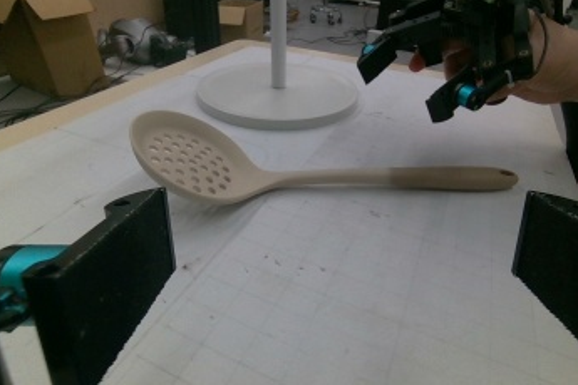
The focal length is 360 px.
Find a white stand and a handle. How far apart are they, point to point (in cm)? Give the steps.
White stand: at (250, 97), depth: about 44.2 cm
Handle: at (448, 178), depth: about 31.5 cm
Offset across the image: about 21.5 cm
Depth offset = 44.2 - 31.5 = 12.7 cm
Straight-line distance = sqrt(offset across the image^2 + depth offset^2) = sqrt(21.5^2 + 12.7^2) = 25.0 cm
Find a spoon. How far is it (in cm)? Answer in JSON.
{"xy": [191, 158], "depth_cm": 29.0}
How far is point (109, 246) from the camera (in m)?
0.07
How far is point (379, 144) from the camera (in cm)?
38.4
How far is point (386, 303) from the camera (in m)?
0.22
